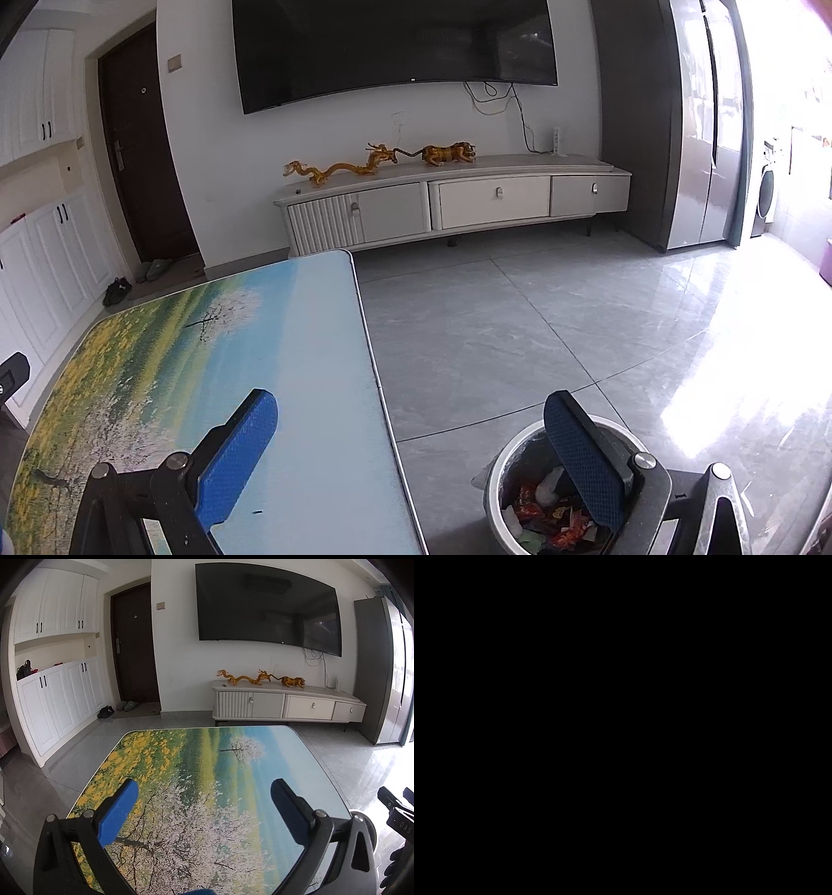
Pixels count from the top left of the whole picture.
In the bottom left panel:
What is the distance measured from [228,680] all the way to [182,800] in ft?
4.34

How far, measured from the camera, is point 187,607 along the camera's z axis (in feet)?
3.85

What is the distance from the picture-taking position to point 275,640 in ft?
3.97

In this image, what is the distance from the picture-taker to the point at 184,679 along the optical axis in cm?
153.9

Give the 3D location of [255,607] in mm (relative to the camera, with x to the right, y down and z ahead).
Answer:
(466, -1152, 1065)

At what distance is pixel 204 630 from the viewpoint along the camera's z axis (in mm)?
1224

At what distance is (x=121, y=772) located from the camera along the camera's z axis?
349 millimetres

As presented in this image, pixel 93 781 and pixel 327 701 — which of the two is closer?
pixel 93 781

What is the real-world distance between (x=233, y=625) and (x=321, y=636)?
0.95m

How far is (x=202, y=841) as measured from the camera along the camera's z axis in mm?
204

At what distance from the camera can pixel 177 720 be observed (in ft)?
5.59

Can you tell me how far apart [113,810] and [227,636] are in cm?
151.1

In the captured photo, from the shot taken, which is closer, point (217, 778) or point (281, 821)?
point (281, 821)

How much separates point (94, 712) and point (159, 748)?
2158 millimetres

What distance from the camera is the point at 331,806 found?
0.702 feet

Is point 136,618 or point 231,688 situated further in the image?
point 136,618

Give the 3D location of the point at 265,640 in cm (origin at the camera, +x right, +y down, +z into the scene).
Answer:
(55.9, -86.5, 122.1)
